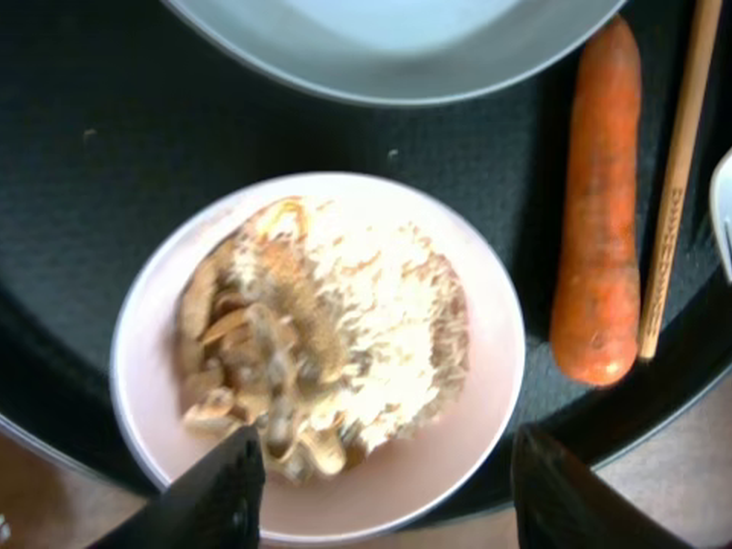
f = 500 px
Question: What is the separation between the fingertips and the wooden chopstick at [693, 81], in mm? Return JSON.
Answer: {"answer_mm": 176}

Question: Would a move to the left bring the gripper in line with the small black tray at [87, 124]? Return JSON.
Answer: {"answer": true}

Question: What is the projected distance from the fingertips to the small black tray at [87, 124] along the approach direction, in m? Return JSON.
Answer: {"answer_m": 0.093}

